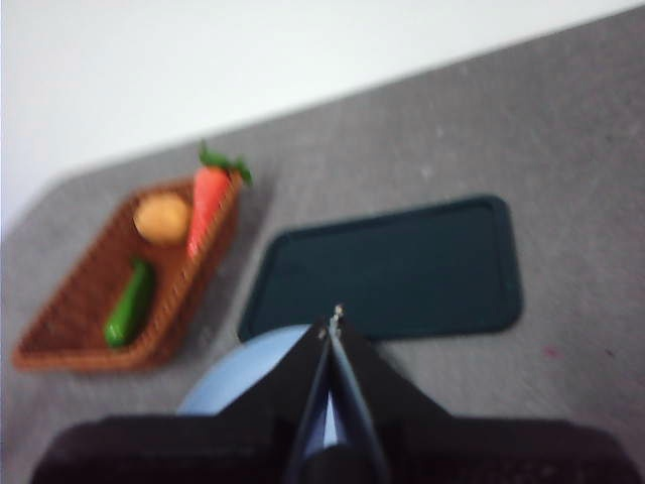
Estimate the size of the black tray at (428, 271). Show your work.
Real size: about 26.4 cm
Edges: (255, 285), (515, 260)
Size in the image = sqrt((515 - 255)^2 + (285 - 260)^2) = 261 px
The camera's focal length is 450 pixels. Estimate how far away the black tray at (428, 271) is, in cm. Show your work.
Depth = focal length * real size / size in the image = 450 * 26.4 / 261 = 45.5 cm
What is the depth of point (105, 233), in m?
0.575
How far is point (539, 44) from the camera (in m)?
0.636
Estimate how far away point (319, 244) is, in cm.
51.2
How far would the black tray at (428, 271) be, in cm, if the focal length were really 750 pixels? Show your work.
Depth = focal length * real size / size in the image = 750 * 26.4 / 261 = 75.9 cm
